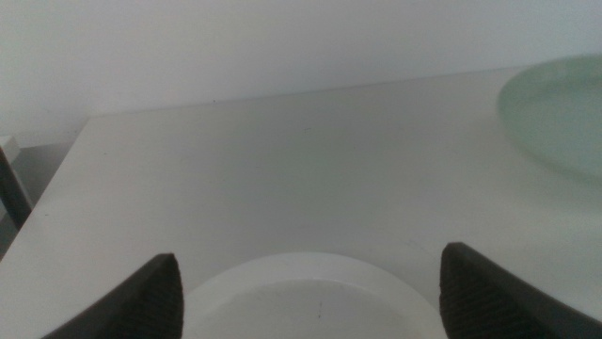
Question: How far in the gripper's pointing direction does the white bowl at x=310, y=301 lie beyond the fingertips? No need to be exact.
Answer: About 15 centimeters.

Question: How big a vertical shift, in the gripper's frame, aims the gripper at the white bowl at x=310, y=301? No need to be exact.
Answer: 13 centimeters down.

